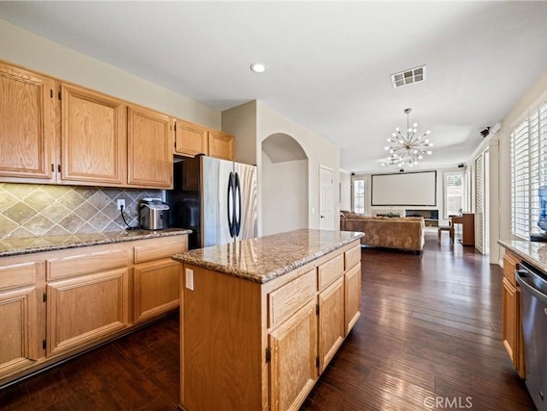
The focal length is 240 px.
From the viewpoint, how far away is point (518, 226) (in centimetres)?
345

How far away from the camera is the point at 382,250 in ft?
19.7

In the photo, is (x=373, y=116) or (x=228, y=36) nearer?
(x=228, y=36)

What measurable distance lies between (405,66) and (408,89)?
0.62 m

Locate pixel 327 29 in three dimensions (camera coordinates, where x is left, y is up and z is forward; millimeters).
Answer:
(-465, 1508, 2048)

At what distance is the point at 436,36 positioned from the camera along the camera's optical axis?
2084 mm

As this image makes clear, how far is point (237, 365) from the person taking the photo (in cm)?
115

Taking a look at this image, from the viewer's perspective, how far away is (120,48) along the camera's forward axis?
2.36m

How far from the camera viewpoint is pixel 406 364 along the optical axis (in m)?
1.78

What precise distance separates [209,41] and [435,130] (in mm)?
4830

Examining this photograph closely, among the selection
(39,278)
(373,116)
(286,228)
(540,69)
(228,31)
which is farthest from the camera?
(286,228)

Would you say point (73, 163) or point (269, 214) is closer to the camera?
point (73, 163)

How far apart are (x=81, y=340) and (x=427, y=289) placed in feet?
12.6

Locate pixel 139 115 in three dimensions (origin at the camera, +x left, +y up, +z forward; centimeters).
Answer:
(139, 94, 257)

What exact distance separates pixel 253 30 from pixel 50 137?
1901 millimetres

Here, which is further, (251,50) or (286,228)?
(286,228)

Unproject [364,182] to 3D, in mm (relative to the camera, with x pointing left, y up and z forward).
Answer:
(-4403, 1105, 11397)

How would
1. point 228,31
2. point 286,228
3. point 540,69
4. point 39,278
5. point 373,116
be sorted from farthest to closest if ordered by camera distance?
1. point 286,228
2. point 373,116
3. point 540,69
4. point 228,31
5. point 39,278

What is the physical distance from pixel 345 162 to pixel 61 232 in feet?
26.8

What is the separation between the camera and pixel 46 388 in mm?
1657

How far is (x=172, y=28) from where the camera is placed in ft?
6.85

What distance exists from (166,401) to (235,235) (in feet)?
5.64

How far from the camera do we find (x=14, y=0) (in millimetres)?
1852
